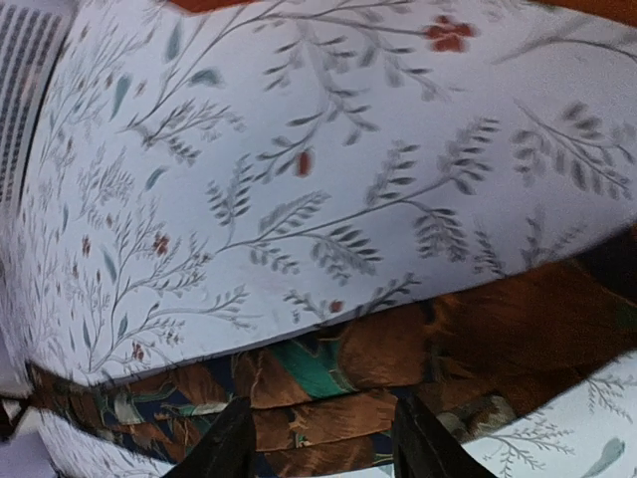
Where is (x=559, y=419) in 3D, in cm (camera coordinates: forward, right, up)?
(10.0, 9.7, -7.4)

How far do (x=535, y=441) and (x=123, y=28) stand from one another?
0.351 metres

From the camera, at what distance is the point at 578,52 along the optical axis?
0.087 m

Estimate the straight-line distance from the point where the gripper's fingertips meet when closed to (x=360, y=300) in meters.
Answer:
0.051

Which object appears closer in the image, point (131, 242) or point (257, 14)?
point (257, 14)

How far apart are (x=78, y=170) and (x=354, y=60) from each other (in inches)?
9.31

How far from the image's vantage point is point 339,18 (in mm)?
125

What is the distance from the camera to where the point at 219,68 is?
0.155 m

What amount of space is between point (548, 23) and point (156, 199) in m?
0.211

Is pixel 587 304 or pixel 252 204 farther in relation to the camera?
pixel 252 204

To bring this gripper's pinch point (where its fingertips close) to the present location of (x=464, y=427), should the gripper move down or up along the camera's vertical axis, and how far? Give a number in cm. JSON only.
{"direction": "down", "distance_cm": 2.1}

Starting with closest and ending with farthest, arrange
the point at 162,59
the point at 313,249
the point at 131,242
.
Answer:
the point at 313,249 < the point at 162,59 < the point at 131,242

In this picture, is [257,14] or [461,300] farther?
[257,14]

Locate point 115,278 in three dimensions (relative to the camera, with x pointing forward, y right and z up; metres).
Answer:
(0.209, -0.144, -0.029)

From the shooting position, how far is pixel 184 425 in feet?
0.585

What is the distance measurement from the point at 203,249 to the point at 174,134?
0.066m

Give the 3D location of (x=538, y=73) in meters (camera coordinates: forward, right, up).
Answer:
(0.096, 0.079, 0.059)

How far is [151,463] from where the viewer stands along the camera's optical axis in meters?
0.227

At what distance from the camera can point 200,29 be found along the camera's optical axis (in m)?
0.159

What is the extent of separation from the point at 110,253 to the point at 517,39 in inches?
10.33

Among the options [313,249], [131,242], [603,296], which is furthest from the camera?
[131,242]

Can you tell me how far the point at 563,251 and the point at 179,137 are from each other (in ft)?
0.614

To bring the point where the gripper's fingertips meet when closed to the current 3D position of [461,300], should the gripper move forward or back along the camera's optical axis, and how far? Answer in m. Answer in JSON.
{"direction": "forward", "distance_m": 0.018}

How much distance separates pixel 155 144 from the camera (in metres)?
0.179

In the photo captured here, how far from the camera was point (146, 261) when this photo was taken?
0.190 meters

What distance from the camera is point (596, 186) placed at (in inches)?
3.59

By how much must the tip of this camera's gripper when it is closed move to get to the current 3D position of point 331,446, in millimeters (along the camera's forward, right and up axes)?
(41, 4, -43)
